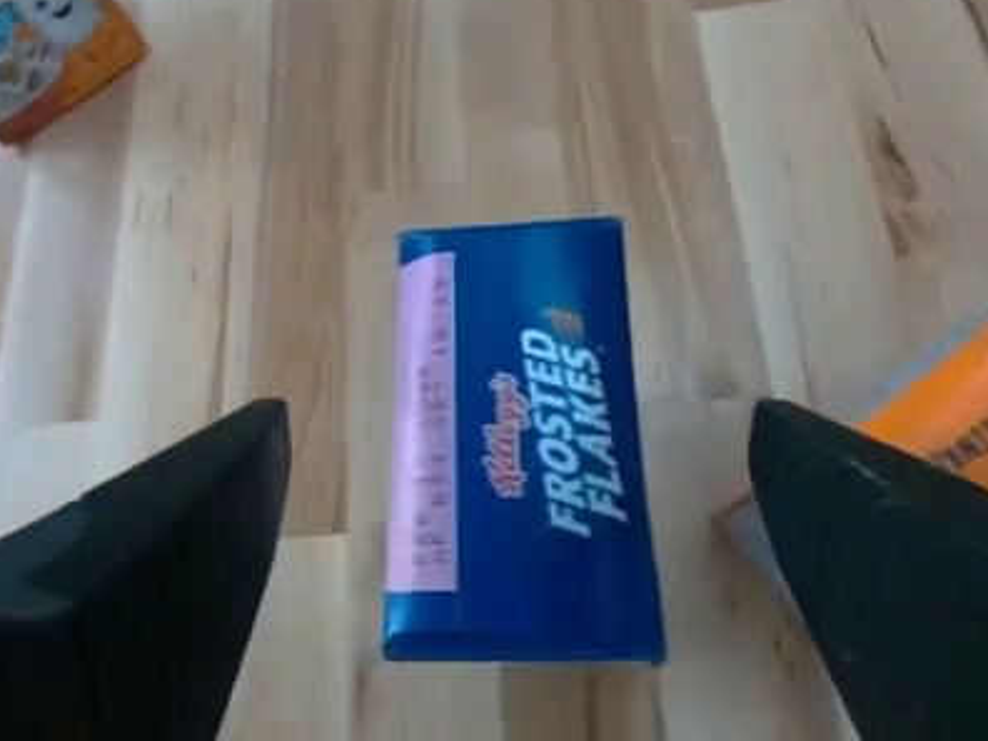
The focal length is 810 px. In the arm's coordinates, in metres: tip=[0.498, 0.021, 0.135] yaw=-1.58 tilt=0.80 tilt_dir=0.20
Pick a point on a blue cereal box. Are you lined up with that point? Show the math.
Blue cereal box: at (527, 442)
Going straight down, the gripper lands at: (544, 463)
Gap right in the picture: about -0.002 m
Gap up in the picture: about 0.003 m
Picture right, in the arm's axes = (cos(yaw), sin(yaw)) = (cos(-1.58), sin(-1.58)) = (-0.009, -1.000)
Picture up, in the arm's axes = (-sin(yaw), cos(yaw)) = (1.000, -0.009)
Move = gap right * picture right + gap up * picture up = -0.002 * (-0.009, -1.000) + 0.003 * (1.000, -0.009) = (0.003, 0.002) m
Goal = tip + move = (0.498, 0.021) + (0.003, 0.002) = (0.501, 0.023) m
Length of the move = sqrt(0.003^2 + 0.002^2) = 0.004 m
Lined up (within 0.02 m)? 0.004 < 0.02, so yes
